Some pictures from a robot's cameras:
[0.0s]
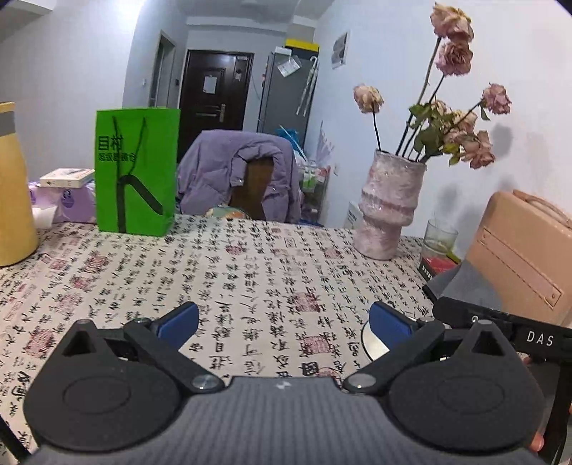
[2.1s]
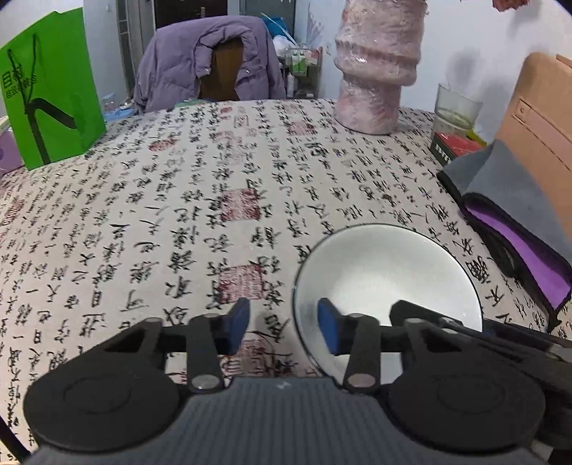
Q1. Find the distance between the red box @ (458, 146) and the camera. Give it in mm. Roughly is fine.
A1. 332

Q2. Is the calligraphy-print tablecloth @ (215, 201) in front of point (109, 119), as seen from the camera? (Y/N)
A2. Y

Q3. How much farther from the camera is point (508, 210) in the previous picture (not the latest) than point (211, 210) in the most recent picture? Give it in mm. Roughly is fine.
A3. 158

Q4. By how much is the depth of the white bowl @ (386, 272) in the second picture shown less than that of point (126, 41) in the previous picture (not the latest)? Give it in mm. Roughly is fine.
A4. 1616

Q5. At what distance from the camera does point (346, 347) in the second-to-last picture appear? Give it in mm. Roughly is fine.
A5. 346

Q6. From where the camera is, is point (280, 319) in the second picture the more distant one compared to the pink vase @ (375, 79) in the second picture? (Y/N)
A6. N

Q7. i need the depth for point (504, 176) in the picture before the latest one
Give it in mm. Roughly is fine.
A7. 548

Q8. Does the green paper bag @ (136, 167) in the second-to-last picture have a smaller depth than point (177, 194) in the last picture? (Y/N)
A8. N

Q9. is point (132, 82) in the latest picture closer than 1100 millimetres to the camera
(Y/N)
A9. N

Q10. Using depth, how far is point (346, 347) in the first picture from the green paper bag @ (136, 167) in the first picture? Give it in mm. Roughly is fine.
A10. 509

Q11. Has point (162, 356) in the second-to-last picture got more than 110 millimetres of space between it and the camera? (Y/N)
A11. N

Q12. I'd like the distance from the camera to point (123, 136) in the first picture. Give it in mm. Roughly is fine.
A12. 445

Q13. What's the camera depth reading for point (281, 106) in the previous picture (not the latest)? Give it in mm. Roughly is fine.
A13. 2806

